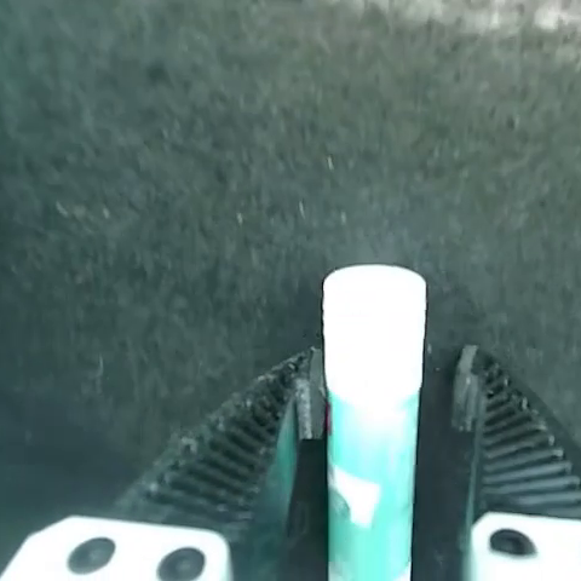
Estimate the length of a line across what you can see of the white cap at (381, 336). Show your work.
True size ≈ 2.1 cm
Edge pixels: (323, 336), (424, 336)
Size in the image = 424 − 323 = 101 px
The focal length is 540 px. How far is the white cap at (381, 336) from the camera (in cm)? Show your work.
Distance from the camera = focal length × true size ÷ size in the image = 540 × 2.1 ÷ 101 = 11.2 cm
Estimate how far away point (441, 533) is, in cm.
14.8
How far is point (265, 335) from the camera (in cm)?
12.7
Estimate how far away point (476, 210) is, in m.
0.117
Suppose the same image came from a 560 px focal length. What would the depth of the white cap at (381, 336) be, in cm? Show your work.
Distance from the camera = focal length × true size ÷ size in the image = 560 × 2.1 ÷ 101 = 11.6 cm
